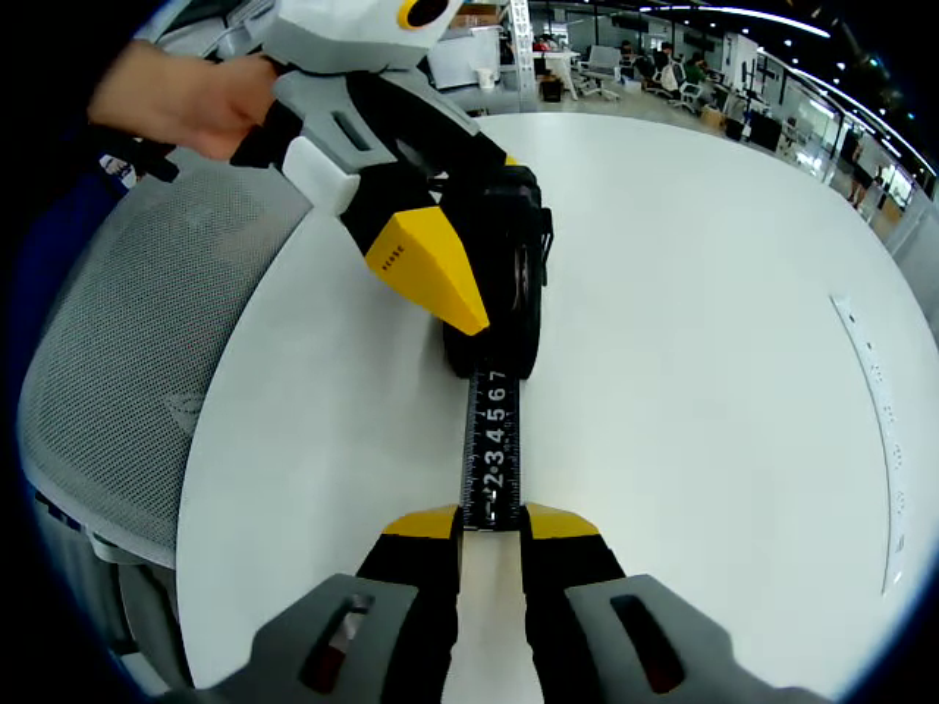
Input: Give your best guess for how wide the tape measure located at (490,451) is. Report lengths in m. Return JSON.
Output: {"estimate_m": 0.022}
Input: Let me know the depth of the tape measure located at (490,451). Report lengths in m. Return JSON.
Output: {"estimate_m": 0.117}
